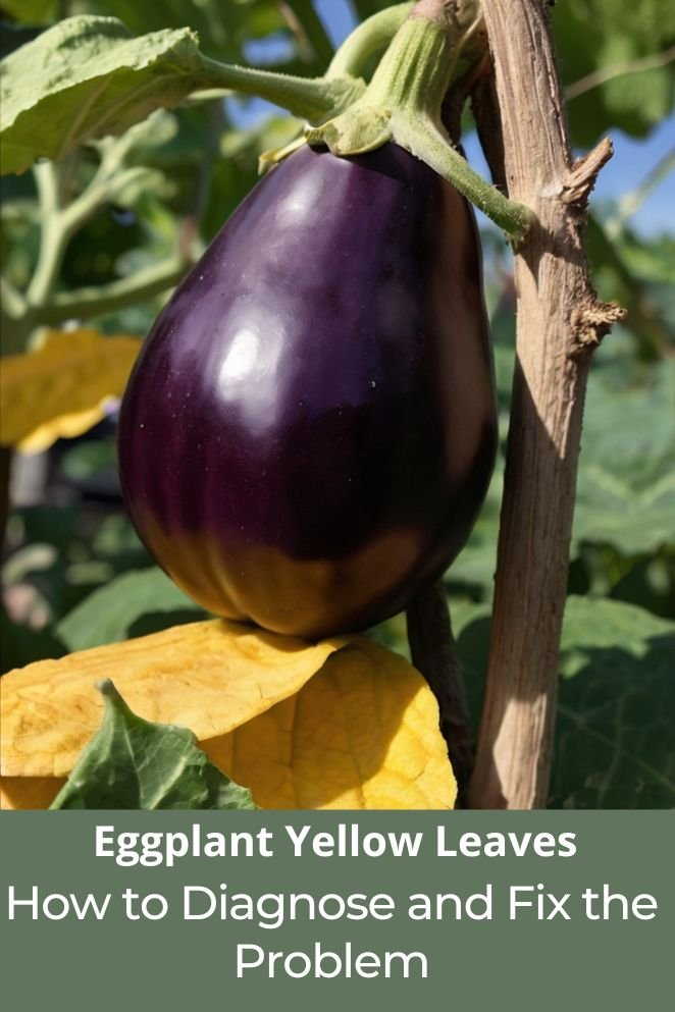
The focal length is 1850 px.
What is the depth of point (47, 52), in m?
0.578
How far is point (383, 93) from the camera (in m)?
0.564
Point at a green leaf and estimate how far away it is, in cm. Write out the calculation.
Pixel: (147, 767)
Edge pixels: (82, 753), (249, 792)
Apparent size = sqrt((249 - 82)**2 + (792 - 753)**2) = 171 px
True size ~ 4.8 cm
Distance = focal length * true size / apparent size = 1850 * 4.8 / 171 = 51.9 cm
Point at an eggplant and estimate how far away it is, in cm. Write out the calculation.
Pixel: (319, 401)
Edge pixels: (258, 621), (388, 144)
Apparent size = sqrt((388 - 258)**2 + (621 - 144)**2) = 494 px
True size ~ 14.8 cm
Distance = focal length * true size / apparent size = 1850 * 14.8 / 494 = 55.4 cm
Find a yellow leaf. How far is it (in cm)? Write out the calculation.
Pixel: (346, 739)
Edge pixels: (209, 757), (437, 725)
Apparent size = sqrt((437 - 209)**2 + (757 - 725)**2) = 230 px
True size ~ 7.1 cm
Distance = focal length * true size / apparent size = 1850 * 7.1 / 230 = 57.1 cm
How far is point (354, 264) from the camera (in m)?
0.543
